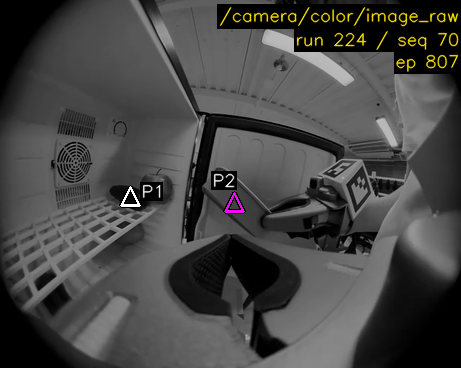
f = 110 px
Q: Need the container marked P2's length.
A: 0.111 m
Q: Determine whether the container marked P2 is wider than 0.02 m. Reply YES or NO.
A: YES
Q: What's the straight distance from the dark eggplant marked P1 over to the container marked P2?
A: 0.206 m
